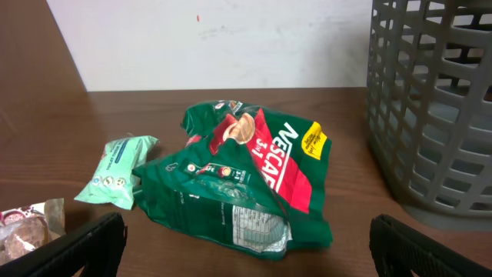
Q1. How much approach distance remains between the fingertips and the green Nescafe bag at 233,191?
(A) 2.8 centimeters
(B) 5.8 centimeters
(C) 1.4 centimeters
(D) 11.7 centimeters
A1. D

Q2. how far from the mint packet at 108,188 are the gripper tips right now
(A) 84.0 centimeters
(B) 141.6 centimeters
(C) 29.5 centimeters
(D) 49.8 centimeters
A2. C

Q3. The green Nescafe bag at 233,191 sits on which side of the fingers, left or right?
(A) left
(B) right
A3. A

